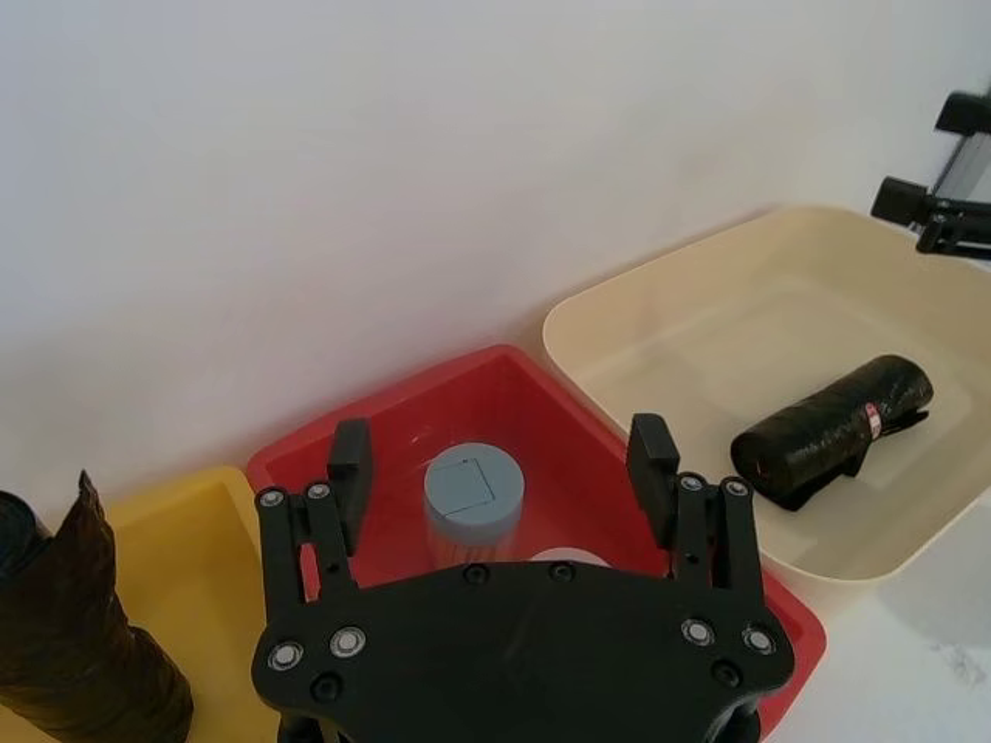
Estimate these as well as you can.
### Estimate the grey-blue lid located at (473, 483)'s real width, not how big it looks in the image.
roughly 1.9 inches

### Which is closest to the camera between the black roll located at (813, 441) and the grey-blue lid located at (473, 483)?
the grey-blue lid

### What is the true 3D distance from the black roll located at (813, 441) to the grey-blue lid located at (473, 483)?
roughly 9.9 inches

